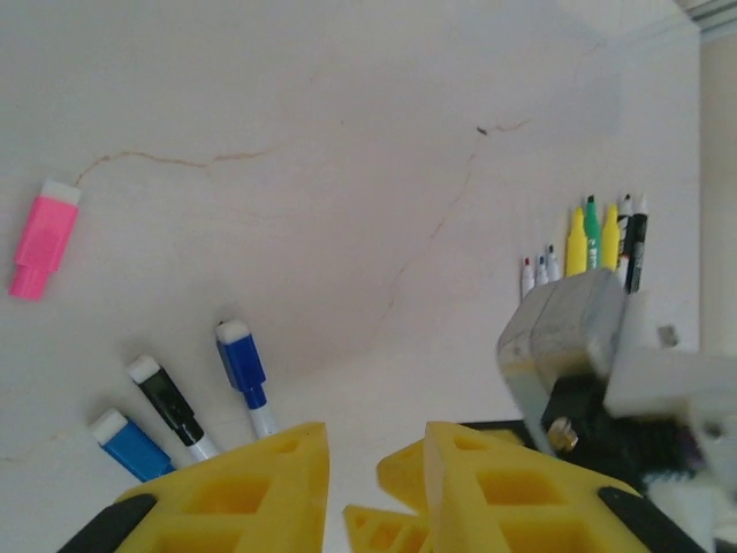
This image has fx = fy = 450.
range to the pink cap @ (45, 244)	6.0 inches
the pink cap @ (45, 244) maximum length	1.6 inches
